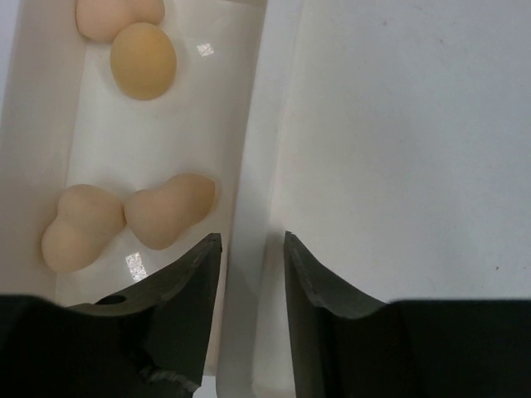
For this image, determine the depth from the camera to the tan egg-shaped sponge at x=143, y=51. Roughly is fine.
approximately 19 centimeters
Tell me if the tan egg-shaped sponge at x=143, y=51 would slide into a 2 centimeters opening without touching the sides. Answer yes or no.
no
